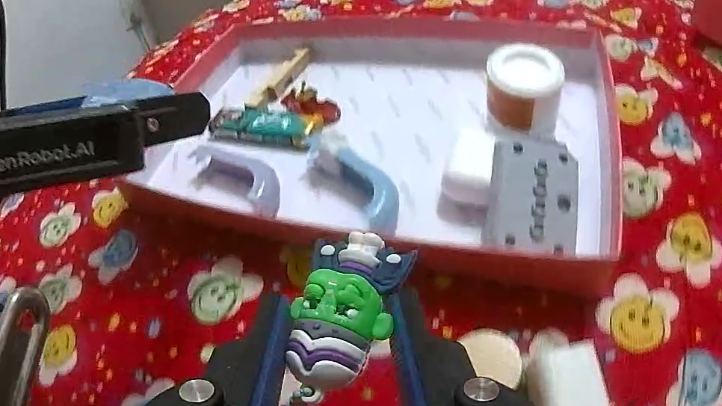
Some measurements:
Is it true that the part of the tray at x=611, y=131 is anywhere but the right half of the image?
No.
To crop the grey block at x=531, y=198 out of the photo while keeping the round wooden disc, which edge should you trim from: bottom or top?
Top.
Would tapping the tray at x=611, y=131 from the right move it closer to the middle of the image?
Yes.
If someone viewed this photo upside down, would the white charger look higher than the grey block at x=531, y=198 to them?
Yes.
